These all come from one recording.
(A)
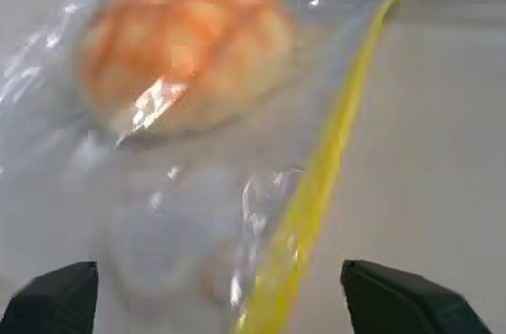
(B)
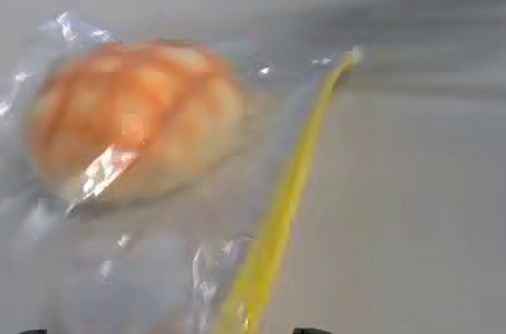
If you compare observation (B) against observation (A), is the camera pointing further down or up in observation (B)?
up
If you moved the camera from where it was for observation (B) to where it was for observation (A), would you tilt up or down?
down
